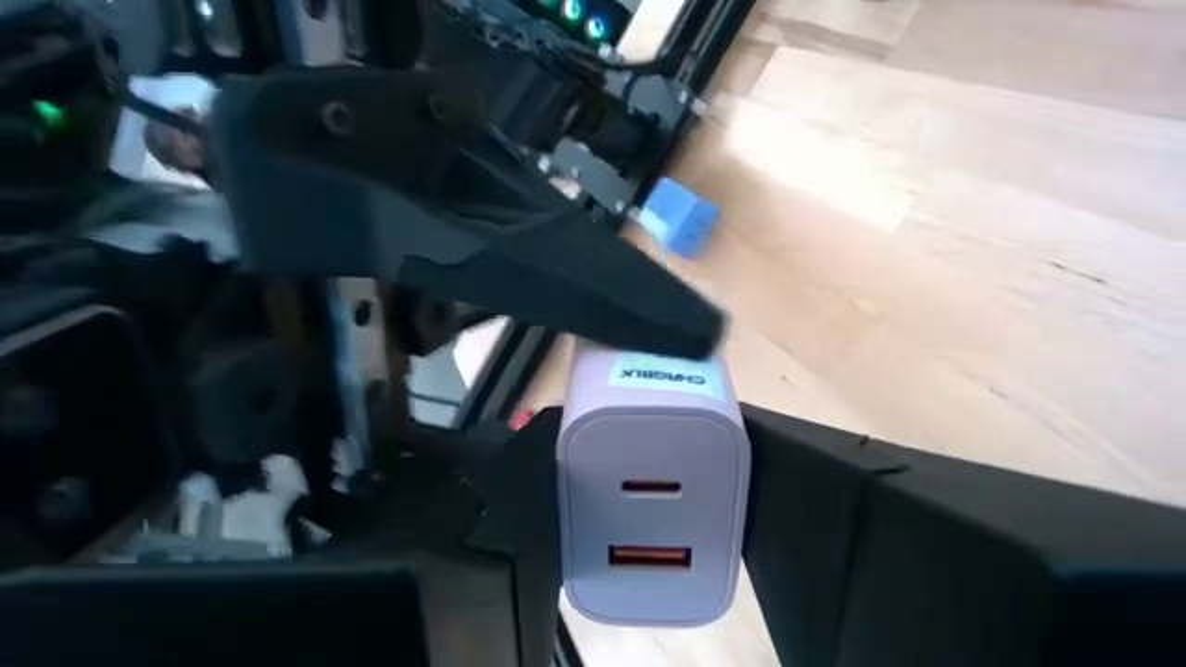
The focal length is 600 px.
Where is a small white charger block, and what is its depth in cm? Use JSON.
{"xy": [653, 453], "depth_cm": 8.4}
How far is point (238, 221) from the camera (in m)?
0.099
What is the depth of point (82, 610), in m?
0.034
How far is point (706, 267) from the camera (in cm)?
47.1
